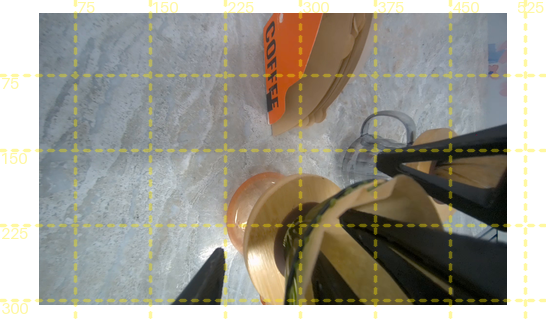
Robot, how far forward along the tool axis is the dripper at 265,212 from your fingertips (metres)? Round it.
0.03 m in the pointing direction.
